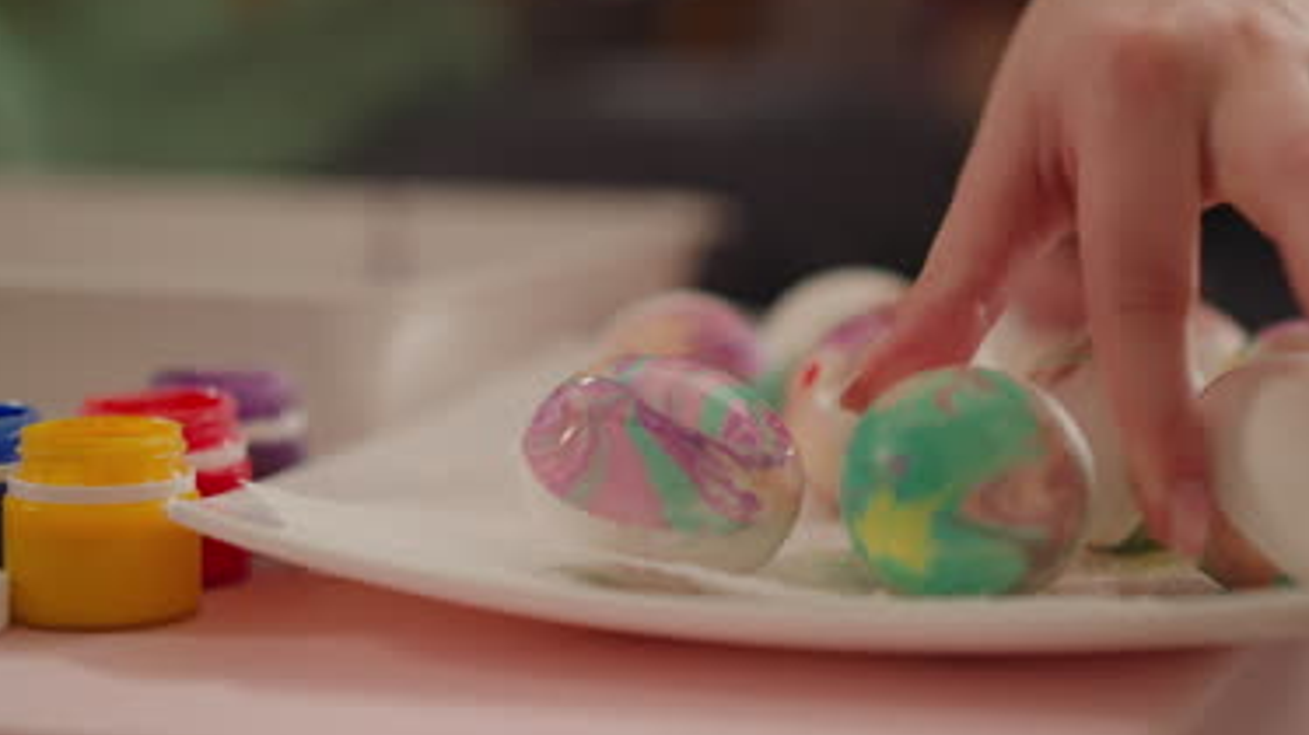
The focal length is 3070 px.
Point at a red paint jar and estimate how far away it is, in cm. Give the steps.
Position in the image: (204, 456)
Endpoints: (166, 390), (250, 572)
Apparent span = √((250 − 166)² + (572 − 390)²) = 200 px
Physical span ≈ 4.1 cm
Depth = focal length × physical span / apparent span = 3070 × 4.1 / 200 = 62.9 cm
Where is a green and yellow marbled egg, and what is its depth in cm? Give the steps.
Position in the image: (964, 484)
Endpoints: (841, 491), (1090, 481)
Apparent span = √((1090 − 841)² + (491 − 481)²) = 249 px
Physical span ≈ 4.5 cm
Depth = focal length × physical span / apparent span = 3070 × 4.5 / 249 = 55.5 cm
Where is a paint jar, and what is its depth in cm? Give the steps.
Position in the image: (99, 526)
Endpoints: (99, 418), (99, 628)
Apparent span = 628 − 418 = 210 px
Physical span ≈ 4.0 cm
Depth = focal length × physical span / apparent span = 3070 × 4.0 / 210 = 58.5 cm
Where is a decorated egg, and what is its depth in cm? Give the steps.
Position in the image: (663, 463)
Endpoints: (526, 432), (799, 495)
Apparent span = √((799 − 526)² + (495 − 432)²) = 280 px
Physical span ≈ 5.3 cm
Depth = focal length × physical span / apparent span = 3070 × 5.3 / 280 = 58.1 cm
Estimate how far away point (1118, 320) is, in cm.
55.1
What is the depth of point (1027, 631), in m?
0.528
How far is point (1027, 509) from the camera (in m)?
0.556
